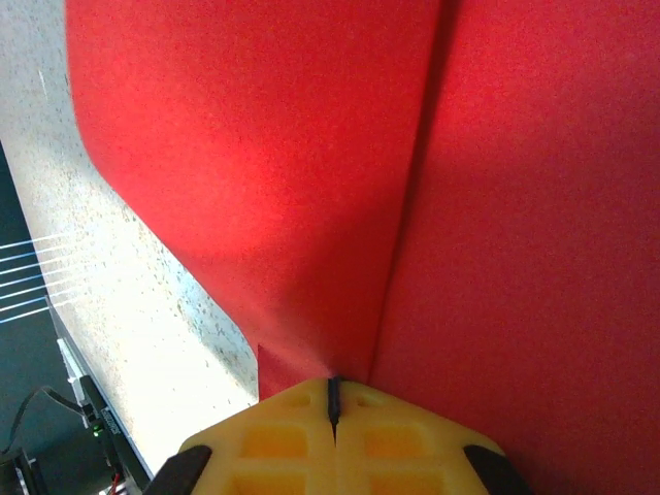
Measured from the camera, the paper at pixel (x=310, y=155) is 74mm away.
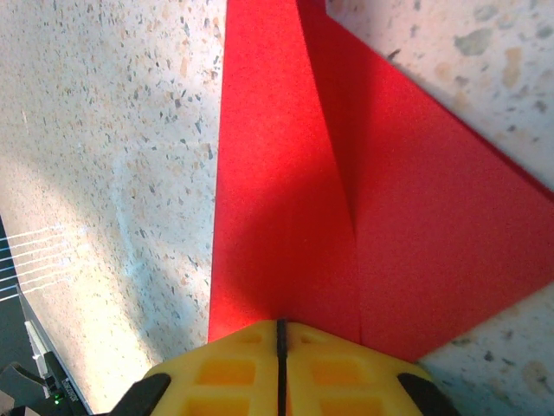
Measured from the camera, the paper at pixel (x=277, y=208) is 80mm away.
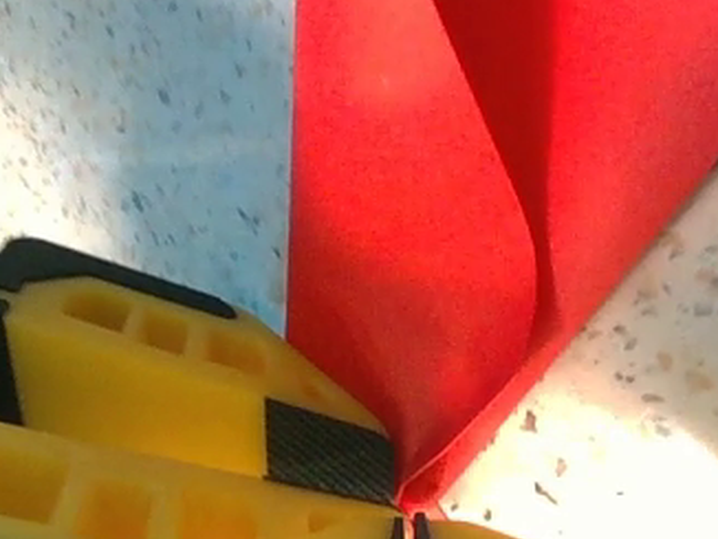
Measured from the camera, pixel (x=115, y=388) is 130mm away.
